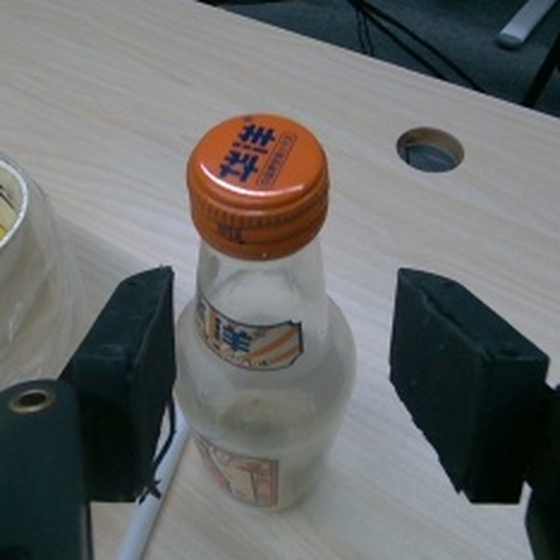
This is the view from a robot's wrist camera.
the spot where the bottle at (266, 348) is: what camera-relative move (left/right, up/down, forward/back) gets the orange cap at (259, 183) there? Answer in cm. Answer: right by 0.3, then down by 3.5, then forward by 2.3
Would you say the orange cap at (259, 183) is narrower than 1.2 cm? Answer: No
